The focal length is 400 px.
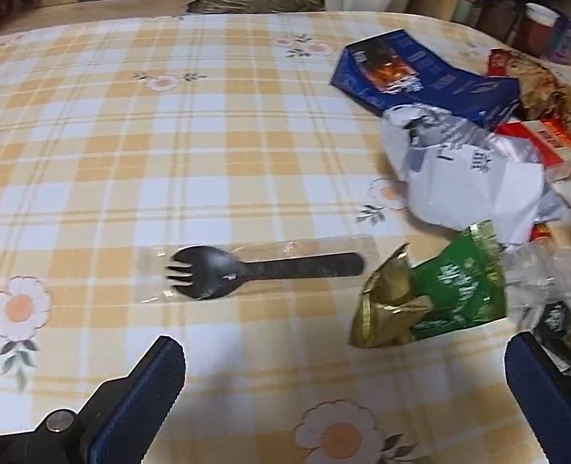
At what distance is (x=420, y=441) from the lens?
0.516ft

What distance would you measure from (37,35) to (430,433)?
557 mm

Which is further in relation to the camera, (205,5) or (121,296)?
(205,5)

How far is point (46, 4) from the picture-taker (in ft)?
1.77

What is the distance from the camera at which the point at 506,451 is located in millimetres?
153

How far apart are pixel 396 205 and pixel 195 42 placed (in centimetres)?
28.4

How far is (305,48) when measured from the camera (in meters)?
0.40

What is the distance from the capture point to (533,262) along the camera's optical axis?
0.20 m

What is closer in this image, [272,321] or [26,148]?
[272,321]

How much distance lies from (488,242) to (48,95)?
1.199 ft

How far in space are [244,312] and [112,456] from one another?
0.416 ft

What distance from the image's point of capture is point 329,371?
178mm

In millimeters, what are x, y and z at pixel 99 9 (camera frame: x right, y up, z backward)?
(-317, 355, -527)

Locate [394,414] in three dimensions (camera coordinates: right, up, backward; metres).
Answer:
(0.048, -0.085, -0.166)

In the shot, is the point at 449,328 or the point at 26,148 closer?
the point at 449,328

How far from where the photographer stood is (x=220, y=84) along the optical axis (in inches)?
12.96

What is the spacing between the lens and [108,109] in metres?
0.29

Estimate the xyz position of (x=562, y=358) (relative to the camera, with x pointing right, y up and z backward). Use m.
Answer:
(0.147, -0.070, -0.169)

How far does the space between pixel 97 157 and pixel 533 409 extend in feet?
0.92

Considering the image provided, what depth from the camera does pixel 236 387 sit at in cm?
16.9

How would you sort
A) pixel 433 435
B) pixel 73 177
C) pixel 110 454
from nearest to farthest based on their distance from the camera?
pixel 110 454 → pixel 433 435 → pixel 73 177

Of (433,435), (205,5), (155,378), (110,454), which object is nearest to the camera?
(110,454)

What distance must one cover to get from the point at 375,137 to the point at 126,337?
23.1cm
